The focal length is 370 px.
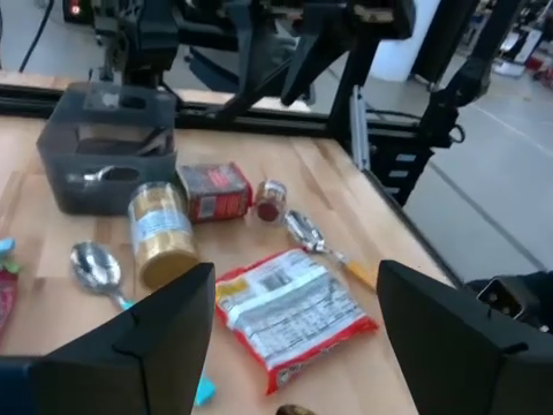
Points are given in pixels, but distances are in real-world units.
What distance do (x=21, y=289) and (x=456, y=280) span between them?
18.49 inches

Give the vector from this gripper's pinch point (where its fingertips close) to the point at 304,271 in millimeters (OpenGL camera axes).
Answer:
(21, -43, -260)

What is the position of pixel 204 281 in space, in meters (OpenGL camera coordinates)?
(-0.018, -0.018, -0.091)

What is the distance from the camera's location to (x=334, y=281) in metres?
0.372

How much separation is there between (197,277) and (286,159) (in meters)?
0.545

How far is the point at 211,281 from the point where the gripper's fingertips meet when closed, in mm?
27

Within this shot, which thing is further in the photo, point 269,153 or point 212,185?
point 269,153

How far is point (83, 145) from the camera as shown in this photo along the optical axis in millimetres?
517

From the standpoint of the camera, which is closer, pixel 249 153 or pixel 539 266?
pixel 249 153

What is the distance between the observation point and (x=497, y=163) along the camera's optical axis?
3.172m

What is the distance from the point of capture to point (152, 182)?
0.404 metres

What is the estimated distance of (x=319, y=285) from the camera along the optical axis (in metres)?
0.361

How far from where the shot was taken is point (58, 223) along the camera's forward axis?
0.391 meters

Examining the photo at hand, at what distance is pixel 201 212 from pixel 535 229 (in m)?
2.644

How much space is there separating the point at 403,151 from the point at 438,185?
2.040 metres

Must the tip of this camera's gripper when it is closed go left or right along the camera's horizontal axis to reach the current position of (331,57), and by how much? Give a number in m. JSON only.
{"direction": "right", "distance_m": 0.039}

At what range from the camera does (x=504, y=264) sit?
80.56 inches

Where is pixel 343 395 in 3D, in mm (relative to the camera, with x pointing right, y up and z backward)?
(56, -157, -309)

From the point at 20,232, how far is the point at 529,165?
385.7 cm

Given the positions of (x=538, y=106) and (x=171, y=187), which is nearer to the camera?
(x=171, y=187)

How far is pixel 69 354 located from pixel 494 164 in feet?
11.948

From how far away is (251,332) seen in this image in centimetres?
30.2

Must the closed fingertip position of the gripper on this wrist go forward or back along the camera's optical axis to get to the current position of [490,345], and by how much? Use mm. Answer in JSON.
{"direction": "back", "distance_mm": 48}

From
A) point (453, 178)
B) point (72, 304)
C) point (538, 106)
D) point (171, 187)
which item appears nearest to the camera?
point (72, 304)

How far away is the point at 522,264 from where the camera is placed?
208.1cm

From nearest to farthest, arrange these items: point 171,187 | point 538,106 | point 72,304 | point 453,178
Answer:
point 72,304, point 171,187, point 453,178, point 538,106

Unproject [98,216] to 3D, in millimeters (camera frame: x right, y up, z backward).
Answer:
(-202, -10, -415)
